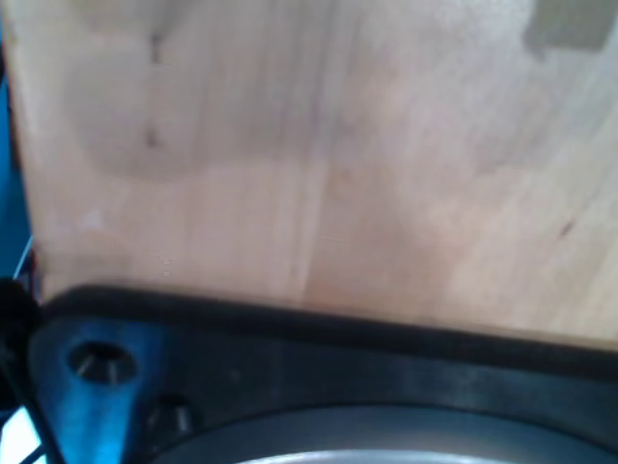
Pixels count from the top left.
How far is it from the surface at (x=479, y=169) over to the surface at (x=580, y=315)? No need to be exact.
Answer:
4 cm.
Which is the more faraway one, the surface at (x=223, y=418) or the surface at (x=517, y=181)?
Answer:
The surface at (x=223, y=418).
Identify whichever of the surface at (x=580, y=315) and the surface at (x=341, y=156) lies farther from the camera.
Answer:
The surface at (x=580, y=315).
